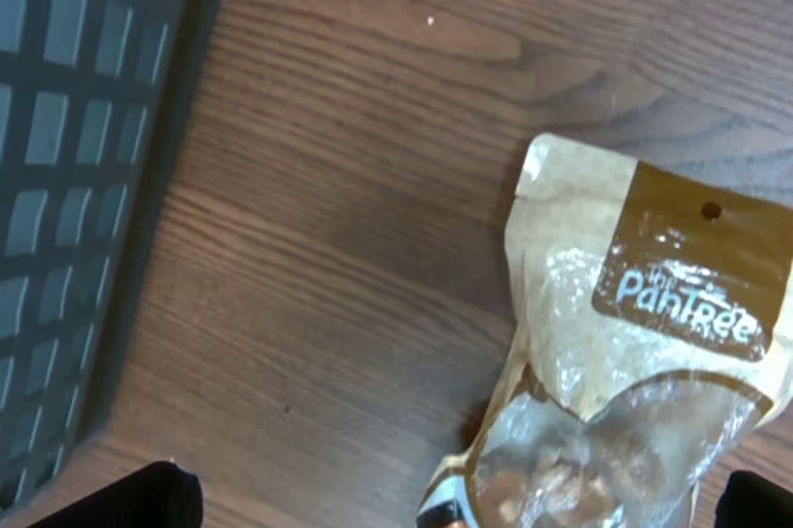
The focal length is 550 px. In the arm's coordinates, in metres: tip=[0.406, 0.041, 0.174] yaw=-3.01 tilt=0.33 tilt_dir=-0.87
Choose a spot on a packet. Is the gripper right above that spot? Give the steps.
Packet: pixel (694, 294)
Spot straight below the gripper: (515, 315)
Error right in the picture ≈ 0.071 m
Error up in the picture ≈ 0.018 m
Picture right, in the arm's axes = (cos(yaw), sin(yaw)) = (cos(-3.01), sin(-3.01)) = (-0.991, -0.131)
Picture up, in the arm's axes = (-sin(yaw), cos(yaw)) = (0.131, -0.991)
Move = error right × picture right + error up × picture up = 0.071 × (-0.991, -0.131) + 0.018 × (0.131, -0.991) = (-0.068, -0.027) m
New position = tip + move = (0.406, 0.041) + (-0.068, -0.027) = (0.338, 0.014) m
Distance to move = √((-0.068)² + (-0.027)²) = 0.073 m
Lined up (within 0.02 m)? 0.073 ≥ 0.02, so no
